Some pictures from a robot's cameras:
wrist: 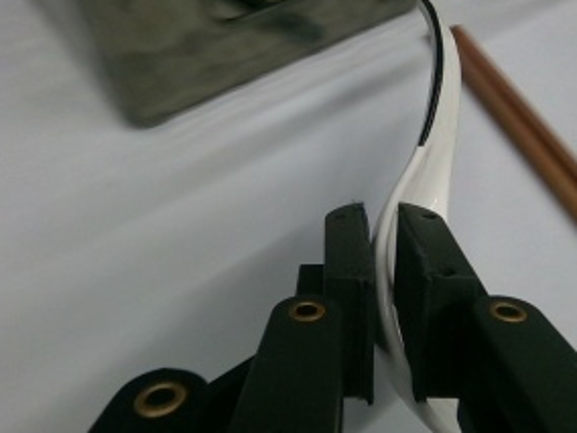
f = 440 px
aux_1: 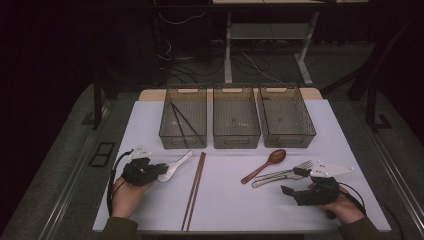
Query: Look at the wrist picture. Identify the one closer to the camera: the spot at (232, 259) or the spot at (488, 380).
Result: the spot at (488, 380)
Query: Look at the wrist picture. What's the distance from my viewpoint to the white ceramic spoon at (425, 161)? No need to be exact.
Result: 12 cm
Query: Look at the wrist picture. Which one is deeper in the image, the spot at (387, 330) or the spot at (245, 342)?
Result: the spot at (245, 342)
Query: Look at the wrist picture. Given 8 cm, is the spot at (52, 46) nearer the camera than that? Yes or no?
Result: no
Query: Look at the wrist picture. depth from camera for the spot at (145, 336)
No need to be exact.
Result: 13 cm
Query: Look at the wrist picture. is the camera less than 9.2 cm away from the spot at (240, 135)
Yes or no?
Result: no
